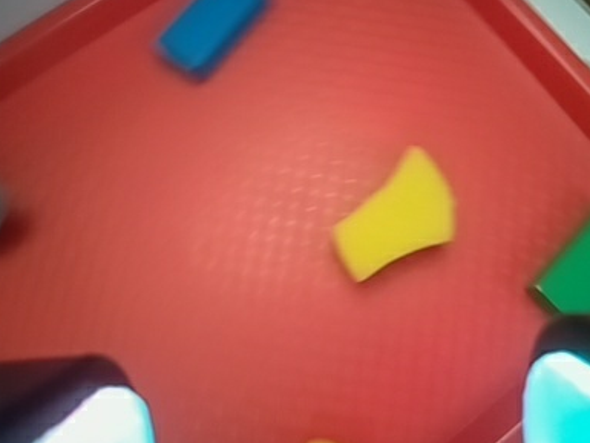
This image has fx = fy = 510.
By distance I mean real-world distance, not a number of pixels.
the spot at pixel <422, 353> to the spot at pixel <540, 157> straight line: 115 mm
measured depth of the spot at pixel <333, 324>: 237 mm
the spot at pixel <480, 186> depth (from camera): 244 mm
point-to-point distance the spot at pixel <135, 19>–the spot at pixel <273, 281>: 157 mm
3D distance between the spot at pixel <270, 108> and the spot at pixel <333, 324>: 111 mm
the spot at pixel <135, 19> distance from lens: 267 mm
